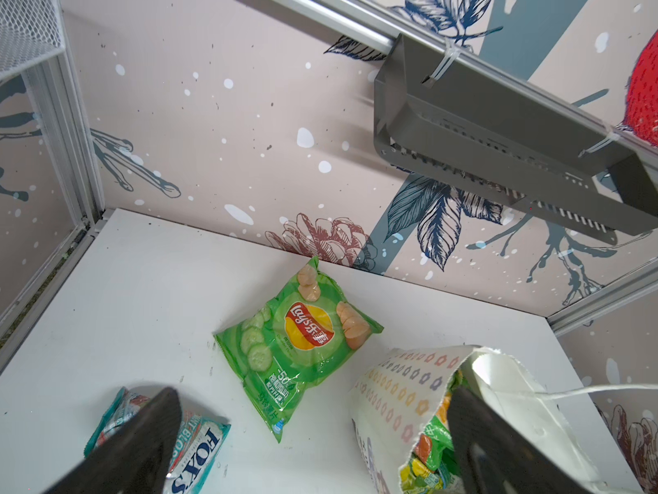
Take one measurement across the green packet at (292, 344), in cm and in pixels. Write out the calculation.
Real span ≈ 20.1 cm
Endpoints: (245, 390), (344, 296)
Span in pixels = √((344 - 245)² + (390 - 296)²) = 137 px
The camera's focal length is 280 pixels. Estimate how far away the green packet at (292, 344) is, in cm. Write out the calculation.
Distance from the camera = focal length × real span / span in pixels = 280 × 20.1 / 137 = 41.1 cm
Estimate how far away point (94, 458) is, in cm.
6.5
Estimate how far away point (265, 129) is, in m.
0.45
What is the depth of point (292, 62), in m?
0.39
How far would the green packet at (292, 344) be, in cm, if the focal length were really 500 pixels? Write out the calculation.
Distance from the camera = focal length × real span / span in pixels = 500 × 20.1 / 137 = 73.4 cm
